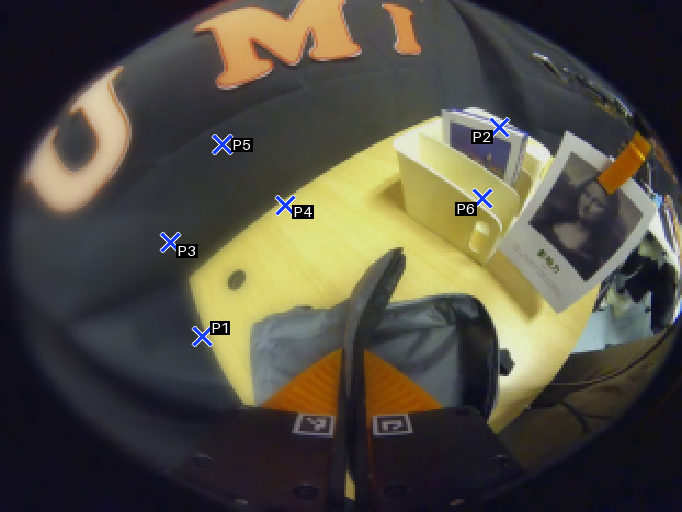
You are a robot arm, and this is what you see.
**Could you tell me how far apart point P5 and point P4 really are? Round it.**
The distance of point P5 from point P4 is about 28cm.

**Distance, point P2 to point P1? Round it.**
distance from point P2 to point P1 is roughly 103cm

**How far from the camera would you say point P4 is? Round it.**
In camera coordinates, point P4 has a depth of 64cm.

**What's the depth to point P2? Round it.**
The camera depth at point P2 is 25cm.

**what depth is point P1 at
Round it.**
Judging by eye, point P1 is 66cm from the camera.

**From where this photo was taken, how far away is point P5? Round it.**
The z-distance from the camera to point P5 is 40cm.

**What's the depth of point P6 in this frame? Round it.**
From the viewpoint of this photo, point P6 is 36cm away.

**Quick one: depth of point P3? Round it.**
Seen from the camera, point P3 lies at a depth of 47cm.

